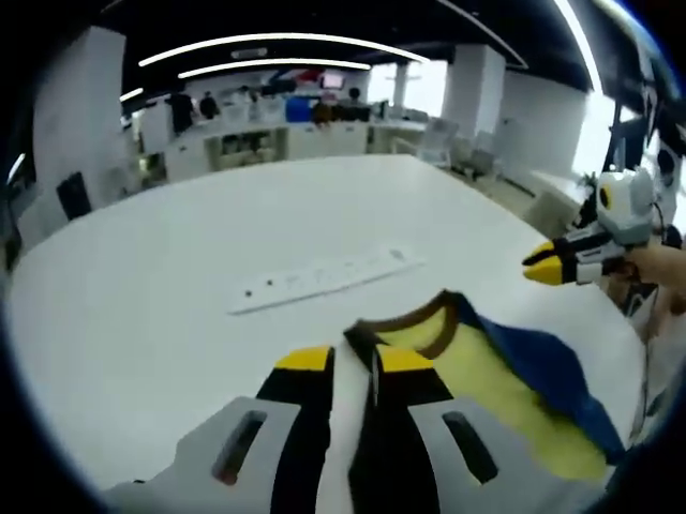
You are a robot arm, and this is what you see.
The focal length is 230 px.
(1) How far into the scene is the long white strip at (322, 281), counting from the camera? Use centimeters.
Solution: 30.5 cm.
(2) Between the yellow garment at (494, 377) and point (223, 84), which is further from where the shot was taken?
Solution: Point (223, 84).
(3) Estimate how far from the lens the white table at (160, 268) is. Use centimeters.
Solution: 28.3 cm.
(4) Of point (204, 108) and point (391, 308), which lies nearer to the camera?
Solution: Point (391, 308).
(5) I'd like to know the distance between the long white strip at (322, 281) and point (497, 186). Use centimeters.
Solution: 443.7 cm.
